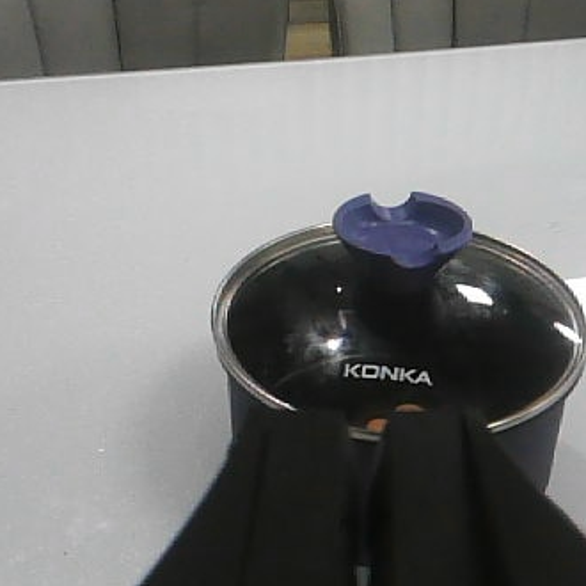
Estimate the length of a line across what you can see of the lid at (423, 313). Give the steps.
Real span ≈ 17.0 cm
Edge pixels: (213, 322), (579, 307)
Apparent span = √((579 − 213)² + (322 − 307)²) = 366 px
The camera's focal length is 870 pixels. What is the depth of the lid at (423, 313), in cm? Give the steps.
Distance = focal length × real span ÷ apparent span = 870 × 17.0 ÷ 366 = 40.4 cm
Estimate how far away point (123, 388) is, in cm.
48.6
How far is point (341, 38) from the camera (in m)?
1.29
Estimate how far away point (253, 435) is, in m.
0.10
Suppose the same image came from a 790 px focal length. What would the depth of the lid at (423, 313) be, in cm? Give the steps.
Distance = focal length × real span ÷ apparent span = 790 × 17.0 ÷ 366 = 36.7 cm
